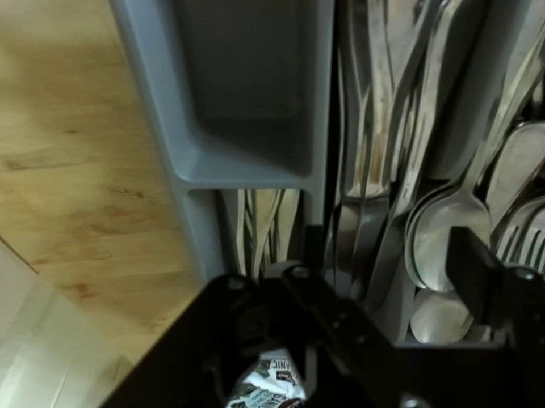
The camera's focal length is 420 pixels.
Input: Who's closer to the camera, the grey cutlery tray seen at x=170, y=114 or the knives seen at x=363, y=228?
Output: grey cutlery tray
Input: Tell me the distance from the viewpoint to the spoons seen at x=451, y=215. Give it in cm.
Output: 21.3
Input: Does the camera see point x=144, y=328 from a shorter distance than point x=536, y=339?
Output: no
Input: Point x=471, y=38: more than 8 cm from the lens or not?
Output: yes
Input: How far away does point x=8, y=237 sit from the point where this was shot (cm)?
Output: 29.6
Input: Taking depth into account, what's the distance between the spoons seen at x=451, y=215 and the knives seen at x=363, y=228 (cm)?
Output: 4.8
